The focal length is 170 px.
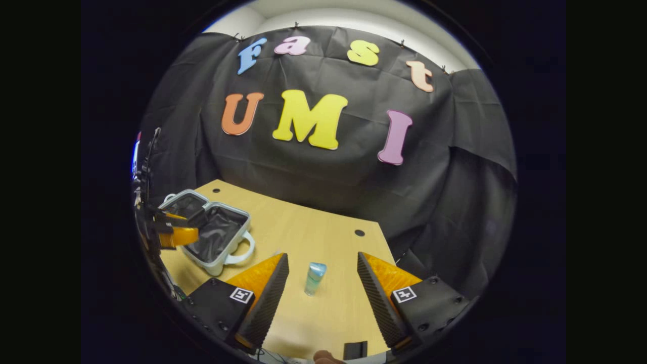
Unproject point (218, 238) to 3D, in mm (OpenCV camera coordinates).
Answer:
(-363, 209, 428)

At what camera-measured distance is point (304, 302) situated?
309mm

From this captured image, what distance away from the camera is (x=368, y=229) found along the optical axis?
746mm

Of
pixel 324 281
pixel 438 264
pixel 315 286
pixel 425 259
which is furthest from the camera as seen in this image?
pixel 425 259

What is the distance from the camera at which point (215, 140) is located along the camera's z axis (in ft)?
2.777

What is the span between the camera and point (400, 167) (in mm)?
772

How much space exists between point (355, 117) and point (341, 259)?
28.10 inches

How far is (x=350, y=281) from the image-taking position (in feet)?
1.358

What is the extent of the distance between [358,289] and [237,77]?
4.719 ft

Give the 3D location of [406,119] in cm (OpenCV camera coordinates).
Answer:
(43.3, -39.2, 69.6)

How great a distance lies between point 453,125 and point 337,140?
0.795 meters

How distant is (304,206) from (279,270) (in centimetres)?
77.0

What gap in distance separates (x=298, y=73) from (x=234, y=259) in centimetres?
100.3

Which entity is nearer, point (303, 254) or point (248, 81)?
point (303, 254)

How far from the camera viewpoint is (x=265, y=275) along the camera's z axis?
0.097 metres

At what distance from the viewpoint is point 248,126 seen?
80.4 cm

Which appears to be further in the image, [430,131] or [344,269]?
[430,131]

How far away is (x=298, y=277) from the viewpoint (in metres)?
0.397

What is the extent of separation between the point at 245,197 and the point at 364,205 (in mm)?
646

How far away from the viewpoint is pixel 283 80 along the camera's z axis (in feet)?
2.257

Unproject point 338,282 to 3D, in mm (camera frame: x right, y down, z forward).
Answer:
(44, 340, 402)

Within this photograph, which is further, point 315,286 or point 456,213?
point 456,213

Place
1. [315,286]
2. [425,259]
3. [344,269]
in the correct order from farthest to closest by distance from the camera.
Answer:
[425,259], [344,269], [315,286]
